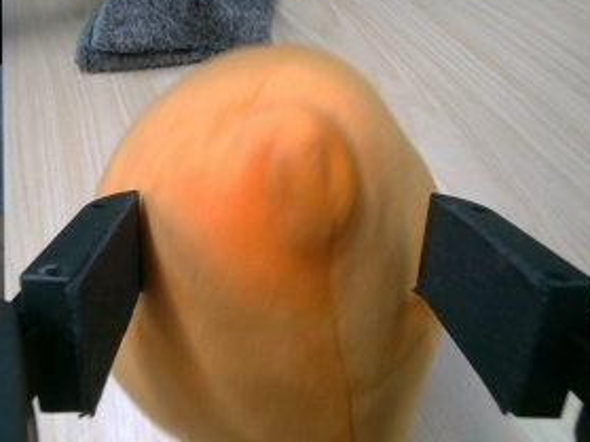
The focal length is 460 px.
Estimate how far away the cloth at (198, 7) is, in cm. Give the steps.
Physical size: about 13.6 cm
Opposite edges: (94, 16), (273, 1)
Size in pixels = sqrt((273 - 94)^2 + (16 - 1)^2) = 180 px
Depth = focal length * physical size / size in pixels = 460 * 13.6 / 180 = 34.8 cm
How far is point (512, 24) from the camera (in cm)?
33.0
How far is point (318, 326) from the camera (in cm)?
11.4
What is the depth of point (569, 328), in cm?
6.7
